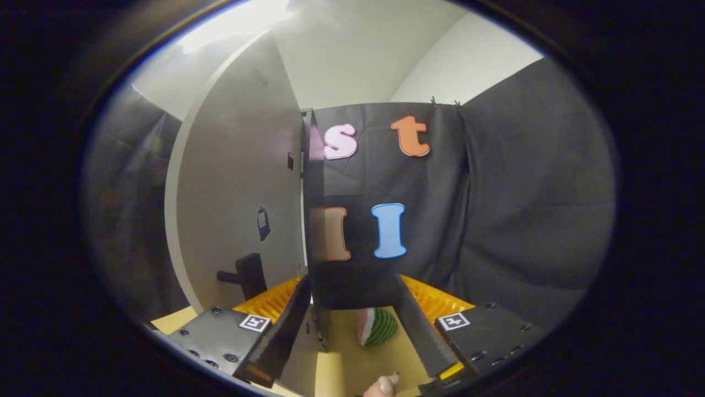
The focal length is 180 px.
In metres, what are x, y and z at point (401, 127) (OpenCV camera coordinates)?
(0.248, -0.499, 0.893)

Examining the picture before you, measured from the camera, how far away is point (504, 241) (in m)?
0.554

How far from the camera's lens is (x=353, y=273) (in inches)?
35.50

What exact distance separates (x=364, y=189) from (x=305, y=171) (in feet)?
1.630

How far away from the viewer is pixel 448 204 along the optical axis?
82.0cm

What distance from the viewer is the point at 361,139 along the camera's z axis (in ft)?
3.017

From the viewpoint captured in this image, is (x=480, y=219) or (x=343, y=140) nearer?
(x=480, y=219)

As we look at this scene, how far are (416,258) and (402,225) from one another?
0.218m

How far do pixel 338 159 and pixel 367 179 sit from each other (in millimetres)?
204

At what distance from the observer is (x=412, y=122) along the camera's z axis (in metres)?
0.884

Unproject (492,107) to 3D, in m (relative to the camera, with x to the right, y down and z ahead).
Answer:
(0.648, -0.537, 0.545)

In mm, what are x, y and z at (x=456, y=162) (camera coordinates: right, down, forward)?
(514, -252, 807)

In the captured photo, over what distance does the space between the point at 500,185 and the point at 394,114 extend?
0.716m

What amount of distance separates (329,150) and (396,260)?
765 mm

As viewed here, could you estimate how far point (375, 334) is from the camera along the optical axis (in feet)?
1.713

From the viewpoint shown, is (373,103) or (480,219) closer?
(480,219)

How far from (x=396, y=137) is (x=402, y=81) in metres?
1.492

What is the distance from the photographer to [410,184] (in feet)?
2.920

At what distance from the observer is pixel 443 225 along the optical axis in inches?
32.67

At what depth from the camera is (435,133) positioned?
85.1cm
